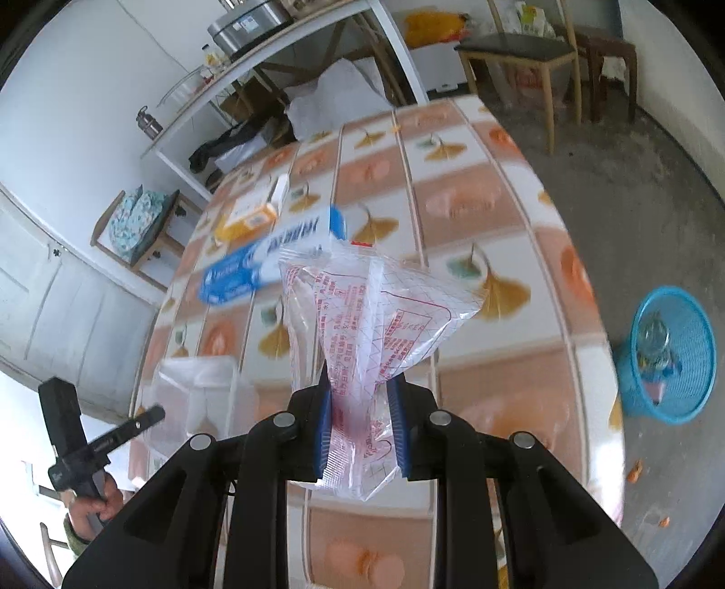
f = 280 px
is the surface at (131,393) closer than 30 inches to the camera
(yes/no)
no
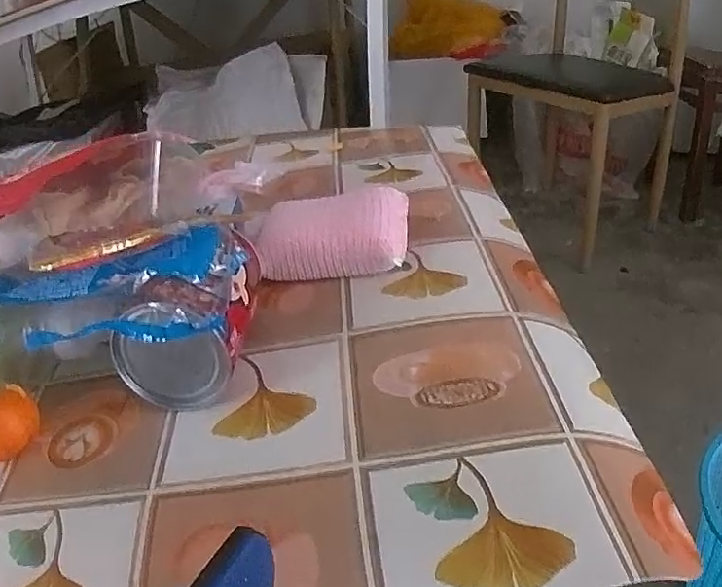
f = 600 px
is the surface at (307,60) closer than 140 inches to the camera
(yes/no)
yes
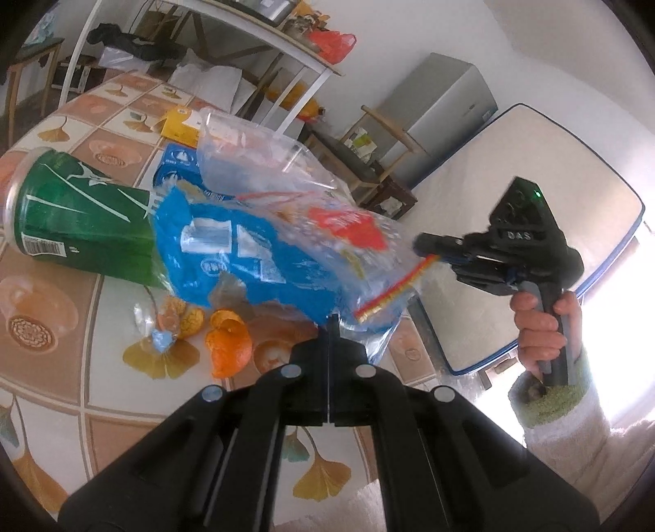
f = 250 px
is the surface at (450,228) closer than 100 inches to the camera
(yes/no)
yes
